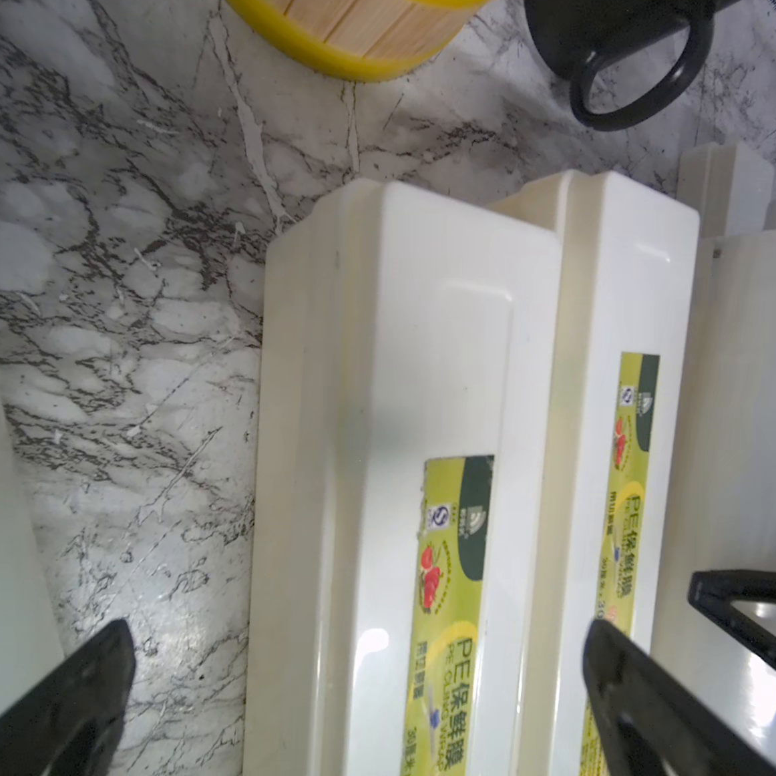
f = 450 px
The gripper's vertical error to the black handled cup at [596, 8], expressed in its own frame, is 5.8 inches up.
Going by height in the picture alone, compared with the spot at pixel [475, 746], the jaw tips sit higher.
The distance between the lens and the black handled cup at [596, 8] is 8.8 inches.
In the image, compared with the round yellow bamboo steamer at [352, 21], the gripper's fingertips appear lower.
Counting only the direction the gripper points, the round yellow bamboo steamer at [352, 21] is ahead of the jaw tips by 5.6 inches.
